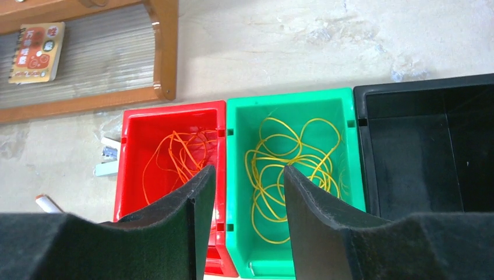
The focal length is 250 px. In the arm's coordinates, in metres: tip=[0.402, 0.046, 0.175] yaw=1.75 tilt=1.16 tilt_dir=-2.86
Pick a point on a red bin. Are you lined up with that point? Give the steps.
Red bin: pixel (131, 116)
Where the gripper would land if lowered vertically: (281, 190)
Gap right in the picture ≈ -0.151 m
Gap up in the picture ≈ 0.077 m
Picture right, in the arm's axes = (cos(yaw), sin(yaw)) = (cos(1.75), sin(1.75)) = (-0.178, 0.984)
Picture up, in the arm's axes = (-sin(yaw), cos(yaw)) = (-0.984, -0.178)
Move = gap right × picture right + gap up × picture up = -0.151 × (-0.178, 0.984) + 0.077 × (-0.984, -0.178) = (-0.049, -0.162) m
Target = tip + move = (0.402, 0.046) + (-0.049, -0.162) = (0.353, -0.116) m
Distance to move = √((-0.049)² + (-0.162)²) = 0.169 m
Lined up (within 0.02 m)? 0.169 ≥ 0.02, so no
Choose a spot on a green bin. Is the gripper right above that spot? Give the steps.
Green bin: pixel (232, 105)
Where the gripper would land if lowered vertically: (281, 190)
Gap right in the picture ≈ -0.036 m
Gap up in the picture ≈ 0.078 m
Picture right, in the arm's axes = (cos(yaw), sin(yaw)) = (cos(1.75), sin(1.75)) = (-0.178, 0.984)
Picture up, in the arm's axes = (-sin(yaw), cos(yaw)) = (-0.984, -0.178)
Move = gap right × picture right + gap up × picture up = -0.036 × (-0.178, 0.984) + 0.078 × (-0.984, -0.178) = (-0.070, -0.049) m
Target = tip + move = (0.402, 0.046) + (-0.070, -0.049) = (0.332, -0.003) m
Distance to move = √((-0.070)² + (-0.049)²) = 0.085 m
Lined up (within 0.02 m)? 0.085 ≥ 0.02, so no
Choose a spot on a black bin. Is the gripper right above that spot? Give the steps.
Black bin: pixel (408, 87)
Where the gripper would land if lowered vertically: (281, 190)
Gap right in the picture ≈ 0.123 m
Gap up in the picture ≈ 0.081 m
Picture right, in the arm's axes = (cos(yaw), sin(yaw)) = (cos(1.75), sin(1.75)) = (-0.178, 0.984)
Picture up, in the arm's axes = (-sin(yaw), cos(yaw)) = (-0.984, -0.178)
Move = gap right × picture right + gap up × picture up = 0.123 × (-0.178, 0.984) + 0.081 × (-0.984, -0.178) = (-0.102, 0.107) m
Target = tip + move = (0.402, 0.046) + (-0.102, 0.107) = (0.300, 0.153) m
Distance to move = √((-0.102)² + 0.107²) = 0.148 m
Lined up (within 0.02 m)? 0.148 ≥ 0.02, so no
